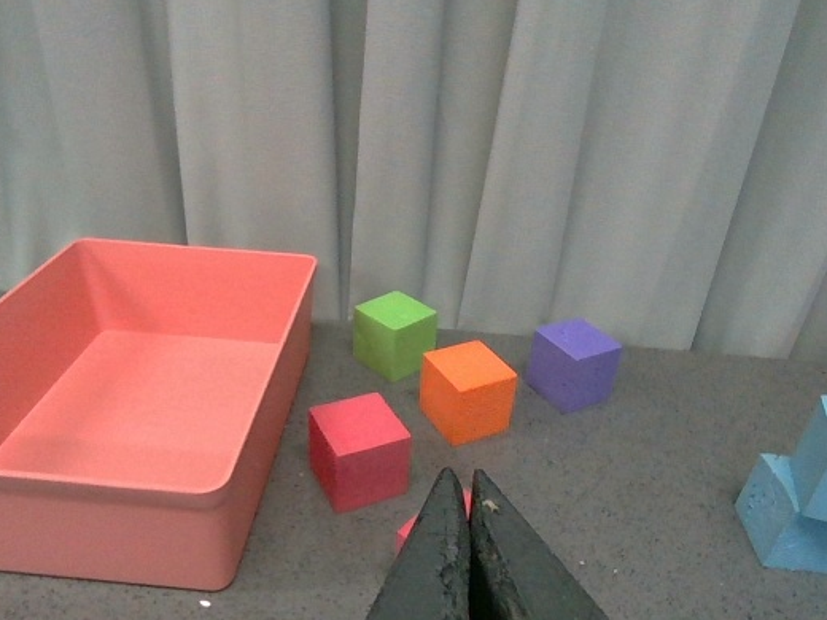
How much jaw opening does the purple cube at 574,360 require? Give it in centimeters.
8.2 cm

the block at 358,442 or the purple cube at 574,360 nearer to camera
the block

